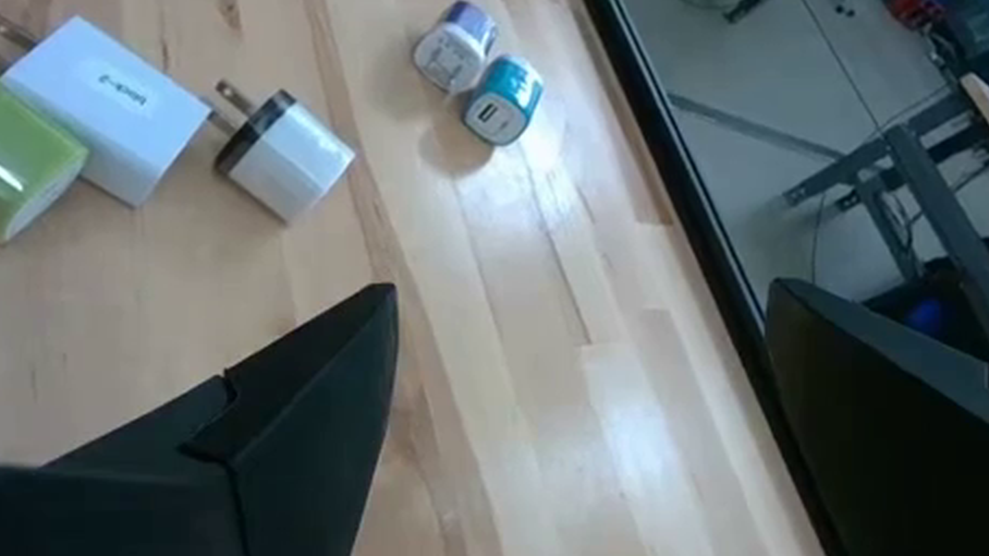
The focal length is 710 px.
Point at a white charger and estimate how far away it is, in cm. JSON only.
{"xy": [284, 158], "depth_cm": 23.2}
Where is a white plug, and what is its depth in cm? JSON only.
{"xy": [81, 77], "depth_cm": 20.1}
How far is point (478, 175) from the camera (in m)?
0.339
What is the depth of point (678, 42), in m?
3.072
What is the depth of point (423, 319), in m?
0.273
